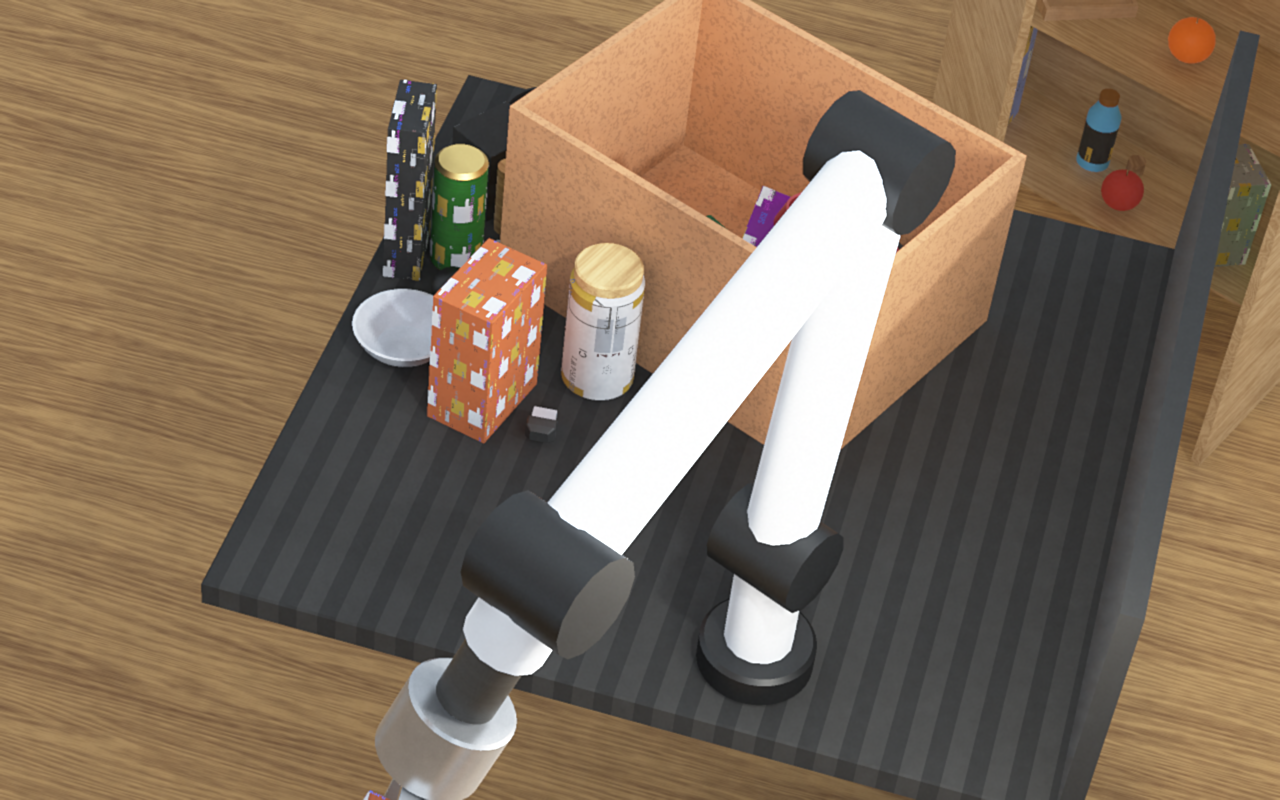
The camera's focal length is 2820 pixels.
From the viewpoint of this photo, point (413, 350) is 2.77 meters away.
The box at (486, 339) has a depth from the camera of 2.60 meters.
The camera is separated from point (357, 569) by 2.57 meters.
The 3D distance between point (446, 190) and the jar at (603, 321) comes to 0.23 meters.
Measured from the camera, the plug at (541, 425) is 2.69 meters away.
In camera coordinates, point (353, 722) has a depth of 3.49 meters.
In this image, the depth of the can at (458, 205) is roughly 2.79 meters.
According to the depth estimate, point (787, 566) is 2.38 meters from the camera.
